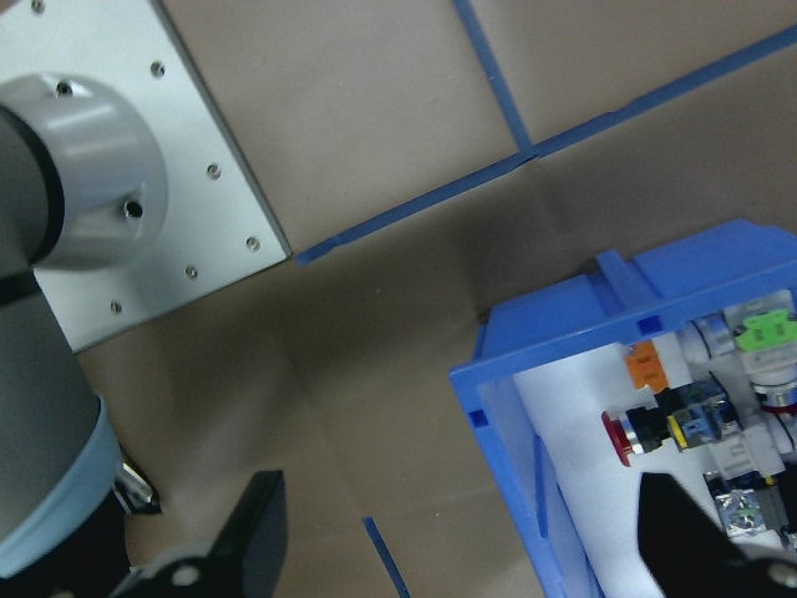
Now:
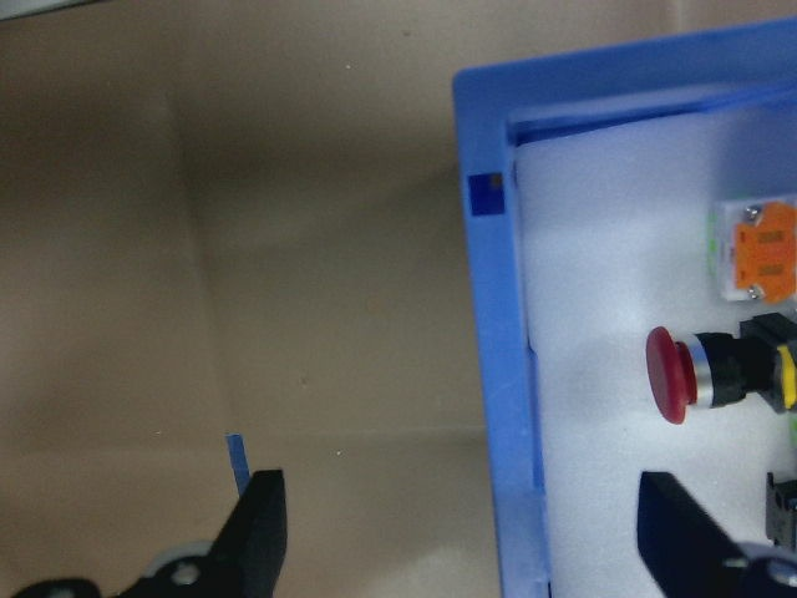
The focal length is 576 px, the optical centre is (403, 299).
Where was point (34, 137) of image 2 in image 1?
[197, 367]
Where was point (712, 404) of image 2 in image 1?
[644, 451]
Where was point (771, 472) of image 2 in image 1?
[704, 474]
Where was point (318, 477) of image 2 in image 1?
[427, 533]
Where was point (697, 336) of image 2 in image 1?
[626, 413]
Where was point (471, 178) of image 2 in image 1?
[469, 414]
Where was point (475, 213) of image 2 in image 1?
[476, 427]
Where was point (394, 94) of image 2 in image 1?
[413, 298]
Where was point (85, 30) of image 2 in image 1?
[215, 300]
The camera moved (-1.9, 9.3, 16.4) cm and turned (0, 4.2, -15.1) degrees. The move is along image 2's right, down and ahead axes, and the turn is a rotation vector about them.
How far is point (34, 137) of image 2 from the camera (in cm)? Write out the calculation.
In image 1: (197, 367)
Lens distortion: small
With the camera's turn undone = (197, 367) rotated by (0, -4.2, 15.1) degrees = (137, 306)
Parallax in y = 306 - 137 = 169 px
Pixels from centre = 306 - 299 = 7 px
Depth = (focal length × move down - pixels from centre × move ahead) / parallax = (576 × 9.3 - 7 × 16.4) / 169 = (5356.8 - 114.8) / 169 = 5242 / 169 = 31.0 cm
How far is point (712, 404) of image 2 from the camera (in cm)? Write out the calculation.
In image 1: (644, 451)
Lens distortion: small
With the camera's turn undone = (644, 451) rotated by (0, -4.2, 15.1) degrees = (550, 498)
Parallax in x = 550 - 712 = -162 px
Pixels from centre = 550 - 403 = 147 px
Depth = (focal length × move right - pixels from centre × move ahead) / parallax = (576 × (-1.9) - 147 × 16.4) / (-162) = (-1094.4 - 2410.8) / (-162) = -3505.2 / (-162) = 21.6 cm
